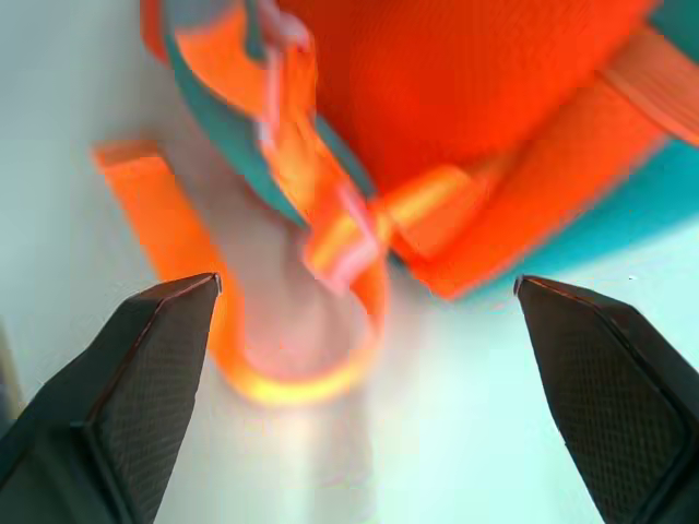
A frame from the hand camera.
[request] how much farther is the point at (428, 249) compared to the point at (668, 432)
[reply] It's 3.3 inches farther away.
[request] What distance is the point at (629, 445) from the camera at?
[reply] Depth: 2.5 inches.
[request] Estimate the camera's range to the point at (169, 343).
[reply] The camera is 2.9 inches from the point at (169, 343).
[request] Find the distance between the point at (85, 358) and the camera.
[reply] Around 2.5 inches.
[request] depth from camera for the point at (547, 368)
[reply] About 3.5 inches.
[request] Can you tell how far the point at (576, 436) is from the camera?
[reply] It's 3.0 inches away.
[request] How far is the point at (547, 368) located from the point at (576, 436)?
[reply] About 0.6 inches apart.
